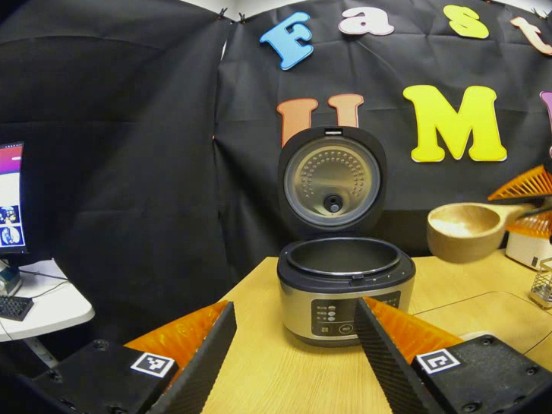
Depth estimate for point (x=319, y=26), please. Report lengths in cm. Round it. 74
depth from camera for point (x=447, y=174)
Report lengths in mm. 604
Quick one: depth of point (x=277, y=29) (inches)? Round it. 32
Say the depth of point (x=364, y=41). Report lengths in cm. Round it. 66
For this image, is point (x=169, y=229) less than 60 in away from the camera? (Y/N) Y
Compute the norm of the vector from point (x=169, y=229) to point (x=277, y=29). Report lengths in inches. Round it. 43
